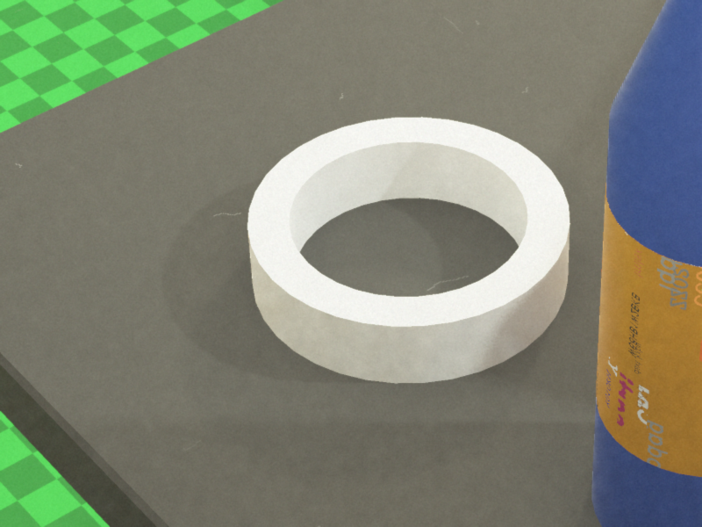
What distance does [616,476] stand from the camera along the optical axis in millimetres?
648

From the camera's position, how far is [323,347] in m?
0.718

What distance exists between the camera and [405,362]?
711 mm

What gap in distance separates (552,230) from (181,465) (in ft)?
0.456

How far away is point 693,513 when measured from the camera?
0.639 meters

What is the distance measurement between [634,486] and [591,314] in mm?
105

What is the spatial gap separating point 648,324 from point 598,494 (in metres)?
0.082

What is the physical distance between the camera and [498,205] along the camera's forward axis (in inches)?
30.17

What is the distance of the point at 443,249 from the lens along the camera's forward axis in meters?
0.763

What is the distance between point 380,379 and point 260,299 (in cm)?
5.0

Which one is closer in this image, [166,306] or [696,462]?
[696,462]

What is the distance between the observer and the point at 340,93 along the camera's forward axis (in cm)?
82.8

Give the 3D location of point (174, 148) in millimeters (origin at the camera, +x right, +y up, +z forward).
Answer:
(-61, 40, 808)

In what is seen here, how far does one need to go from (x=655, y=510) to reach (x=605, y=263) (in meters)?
0.077

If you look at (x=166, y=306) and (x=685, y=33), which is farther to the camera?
(x=166, y=306)

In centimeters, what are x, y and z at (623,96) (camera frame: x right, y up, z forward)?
(6.8, 4.2, 58.1)

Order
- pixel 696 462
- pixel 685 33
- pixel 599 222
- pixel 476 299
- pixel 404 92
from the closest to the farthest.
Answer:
pixel 685 33 → pixel 696 462 → pixel 476 299 → pixel 599 222 → pixel 404 92

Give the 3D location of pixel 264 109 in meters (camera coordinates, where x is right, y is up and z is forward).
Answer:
(-0.031, 0.054, 0.823)

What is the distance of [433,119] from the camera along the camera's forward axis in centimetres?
77.6

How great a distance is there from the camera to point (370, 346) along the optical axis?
2.325ft

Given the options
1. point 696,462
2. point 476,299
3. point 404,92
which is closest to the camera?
point 696,462

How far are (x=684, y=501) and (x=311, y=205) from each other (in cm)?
18.4
